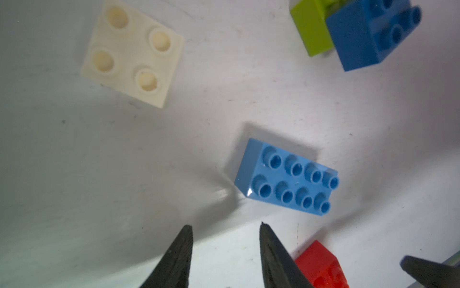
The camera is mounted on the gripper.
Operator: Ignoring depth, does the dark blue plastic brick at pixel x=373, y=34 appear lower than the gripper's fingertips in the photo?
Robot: no
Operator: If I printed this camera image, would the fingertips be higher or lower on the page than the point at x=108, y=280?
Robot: higher
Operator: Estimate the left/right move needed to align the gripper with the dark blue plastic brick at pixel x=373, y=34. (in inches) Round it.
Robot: right: 3
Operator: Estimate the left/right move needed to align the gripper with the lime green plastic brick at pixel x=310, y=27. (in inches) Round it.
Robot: right: 2
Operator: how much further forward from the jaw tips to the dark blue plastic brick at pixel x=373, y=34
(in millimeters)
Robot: 31
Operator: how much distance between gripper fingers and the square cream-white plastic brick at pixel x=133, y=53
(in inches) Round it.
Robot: 4
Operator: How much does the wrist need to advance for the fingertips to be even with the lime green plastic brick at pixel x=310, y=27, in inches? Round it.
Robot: 2
